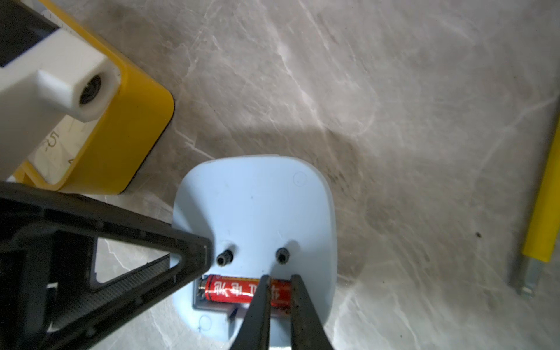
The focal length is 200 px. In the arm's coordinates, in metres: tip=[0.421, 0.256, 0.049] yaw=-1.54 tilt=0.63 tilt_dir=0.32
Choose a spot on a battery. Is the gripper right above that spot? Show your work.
Battery: pixel (233, 293)
Spot straight below the gripper: (279, 286)
Error right in the picture ≈ -0.024 m
Error up in the picture ≈ -0.005 m
Picture right, in the arm's axes = (cos(yaw), sin(yaw)) = (cos(-1.54), sin(-1.54)) = (0.031, -1.000)
Picture up, in the arm's axes = (-sin(yaw), cos(yaw)) = (1.000, 0.031)
Move = error right * picture right + error up * picture up = -0.024 * (0.031, -1.000) + (-0.005) * (1.000, 0.031) = (-0.006, 0.024) m
Target = tip + move = (0.421, 0.256) + (-0.006, 0.024) = (0.415, 0.280) m
Distance to move = sqrt((-0.006)^2 + 0.024^2) = 0.025 m
Lined up (within 0.02 m)? 0.025 >= 0.02, so no
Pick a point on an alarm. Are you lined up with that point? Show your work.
Alarm: pixel (257, 211)
Spot straight below the gripper: (279, 286)
Error right in the picture ≈ -0.012 m
Error up in the picture ≈ 0.032 m
Picture right, in the arm's axes = (cos(yaw), sin(yaw)) = (cos(-1.54), sin(-1.54)) = (0.031, -1.000)
Picture up, in the arm's axes = (-sin(yaw), cos(yaw)) = (1.000, 0.031)
Move = error right * picture right + error up * picture up = -0.012 * (0.031, -1.000) + 0.032 * (1.000, 0.031) = (0.032, 0.013) m
Target = tip + move = (0.421, 0.256) + (0.032, 0.013) = (0.453, 0.269) m
Distance to move = sqrt(0.032^2 + 0.013^2) = 0.035 m
Lined up (within 0.02 m)? 0.035 >= 0.02, so no
